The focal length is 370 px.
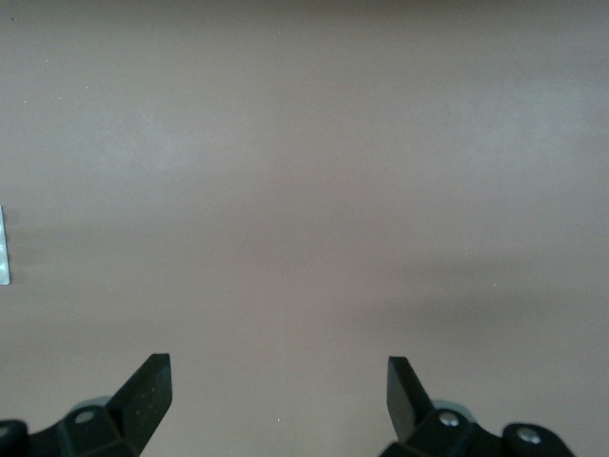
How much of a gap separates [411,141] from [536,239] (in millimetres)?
257

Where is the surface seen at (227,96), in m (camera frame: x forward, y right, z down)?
(0.563, -0.121, -0.204)

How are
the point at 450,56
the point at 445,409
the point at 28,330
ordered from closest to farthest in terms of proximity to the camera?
the point at 445,409
the point at 450,56
the point at 28,330

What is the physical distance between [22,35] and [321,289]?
600 mm

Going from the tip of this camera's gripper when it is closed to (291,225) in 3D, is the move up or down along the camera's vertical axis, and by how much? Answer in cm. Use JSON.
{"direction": "up", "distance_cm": 6.7}

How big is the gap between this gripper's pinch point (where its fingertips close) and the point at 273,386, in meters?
0.496

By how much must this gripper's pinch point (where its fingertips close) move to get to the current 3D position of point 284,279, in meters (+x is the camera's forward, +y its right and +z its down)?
(0.431, -0.025, 0.020)

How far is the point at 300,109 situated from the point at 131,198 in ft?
0.984

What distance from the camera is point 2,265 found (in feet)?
1.931

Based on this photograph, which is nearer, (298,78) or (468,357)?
(298,78)

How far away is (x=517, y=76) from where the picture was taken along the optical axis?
560 mm

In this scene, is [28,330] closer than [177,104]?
No

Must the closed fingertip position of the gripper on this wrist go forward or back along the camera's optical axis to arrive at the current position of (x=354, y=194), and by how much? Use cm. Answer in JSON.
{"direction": "forward", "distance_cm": 41.6}

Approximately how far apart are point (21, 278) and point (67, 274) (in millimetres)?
75

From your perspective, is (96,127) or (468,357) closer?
(96,127)

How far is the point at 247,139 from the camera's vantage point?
570mm

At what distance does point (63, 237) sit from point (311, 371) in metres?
0.459

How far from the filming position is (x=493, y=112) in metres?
0.566

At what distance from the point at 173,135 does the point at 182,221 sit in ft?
0.439

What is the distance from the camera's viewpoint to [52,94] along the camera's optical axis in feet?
1.845

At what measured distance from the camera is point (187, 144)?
571 mm

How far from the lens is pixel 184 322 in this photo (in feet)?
1.976

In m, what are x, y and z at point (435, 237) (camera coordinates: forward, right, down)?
(0.587, 0.205, 0.012)

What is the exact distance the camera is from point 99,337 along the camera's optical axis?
60.5 centimetres

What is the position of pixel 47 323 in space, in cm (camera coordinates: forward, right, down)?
(60.2, -42.9, 15.4)

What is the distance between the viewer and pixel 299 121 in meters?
0.567

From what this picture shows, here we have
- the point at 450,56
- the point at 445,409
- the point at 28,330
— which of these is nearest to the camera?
the point at 445,409
